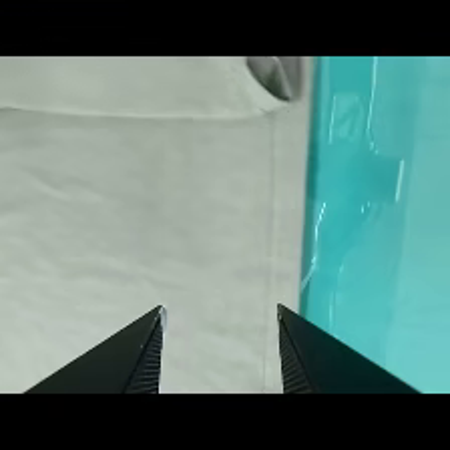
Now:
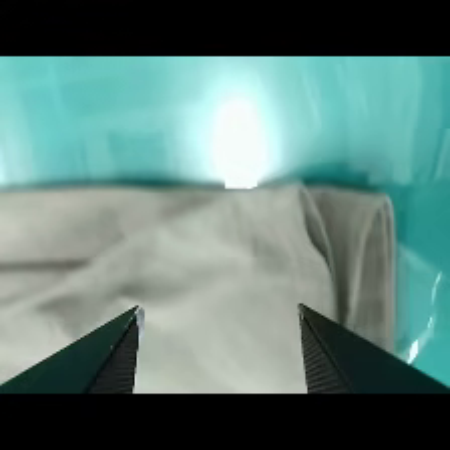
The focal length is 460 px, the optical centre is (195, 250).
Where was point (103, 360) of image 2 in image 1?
on the gripper
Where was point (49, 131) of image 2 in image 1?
out of view
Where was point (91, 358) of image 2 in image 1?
on the gripper
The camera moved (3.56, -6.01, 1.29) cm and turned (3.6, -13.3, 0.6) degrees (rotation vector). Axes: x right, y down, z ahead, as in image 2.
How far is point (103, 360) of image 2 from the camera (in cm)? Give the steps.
Match in image 1: it moves with the camera, so can't triangulate
Depth by eye ≈ 12.3 cm
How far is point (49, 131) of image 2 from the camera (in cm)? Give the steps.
Match in image 1: out of view, so can't triangulate
Depth by eye ≈ 27.3 cm
